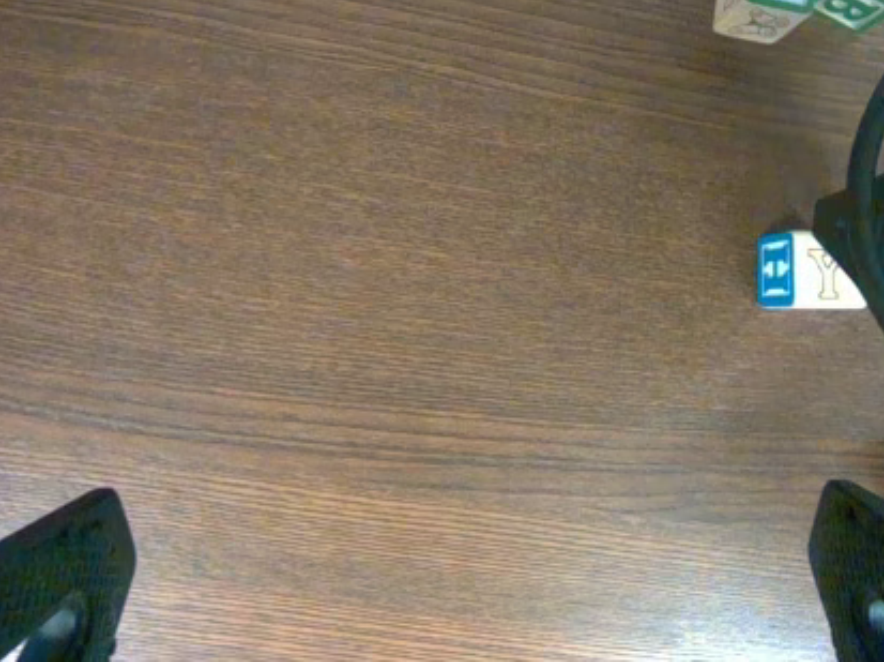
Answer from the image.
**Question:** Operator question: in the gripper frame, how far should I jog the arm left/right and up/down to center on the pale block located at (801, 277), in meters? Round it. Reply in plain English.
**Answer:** The alignment correction needed for the pale block located at (801, 277) in the gripper frame is 0.13 meters right and 0.05 meters down.

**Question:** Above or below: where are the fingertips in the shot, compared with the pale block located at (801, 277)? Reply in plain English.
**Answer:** In the shot, the fingertips are below the pale block located at (801, 277).

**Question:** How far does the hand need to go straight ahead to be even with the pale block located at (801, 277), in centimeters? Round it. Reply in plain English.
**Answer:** Moving straight along its axis, the tool tip reaches the level of the pale block located at (801, 277) after 17 centimeters.

